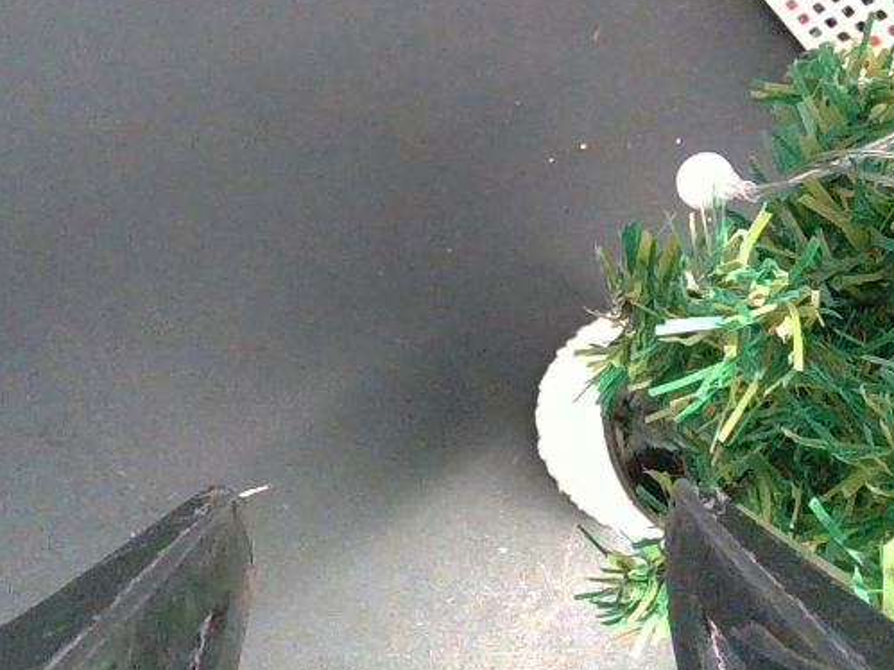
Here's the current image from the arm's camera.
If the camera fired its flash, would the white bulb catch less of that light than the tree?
Yes.
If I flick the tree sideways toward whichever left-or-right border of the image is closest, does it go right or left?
Right.
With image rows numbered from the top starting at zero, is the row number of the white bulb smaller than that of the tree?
Yes.
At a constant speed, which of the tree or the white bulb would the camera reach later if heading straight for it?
The white bulb.
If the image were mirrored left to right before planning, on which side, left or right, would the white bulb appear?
Left.
